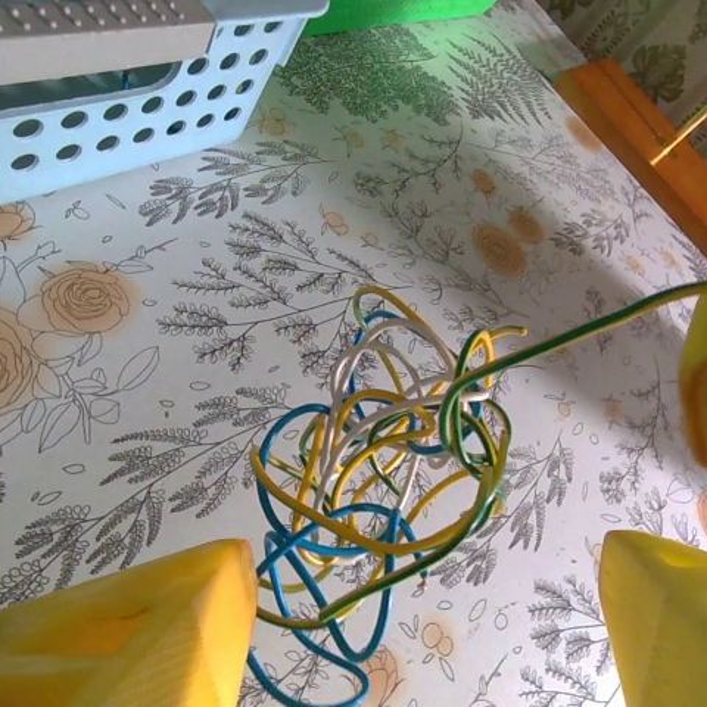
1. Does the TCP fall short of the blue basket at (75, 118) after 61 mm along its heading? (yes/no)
yes
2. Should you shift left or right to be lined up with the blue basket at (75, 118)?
left
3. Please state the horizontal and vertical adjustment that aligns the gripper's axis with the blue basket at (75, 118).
left 113 mm; up 60 mm
